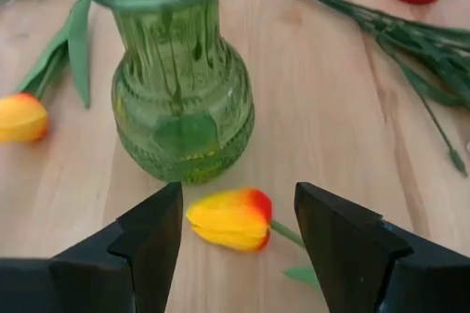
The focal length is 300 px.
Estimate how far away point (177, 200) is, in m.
0.093
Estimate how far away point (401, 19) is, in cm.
23.5
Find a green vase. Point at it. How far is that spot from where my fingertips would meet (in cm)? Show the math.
Where the fingertips would meet: at (240, 201), depth ≈ 11.0 cm
Green vase: at (177, 89), depth ≈ 12.4 cm
Forward = object depth − fingertip depth = 12.4 − 11.0 = 1.4 cm
Right of the fingertips ≈ -2.4 cm
Down from the fingertips ≈ -4.3 cm
Straight-line distance = √(forward² + right² + down²) = √(1.4² + (-2.4)² + (-4.3)²) = 5.1 cm
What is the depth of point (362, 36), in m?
0.246
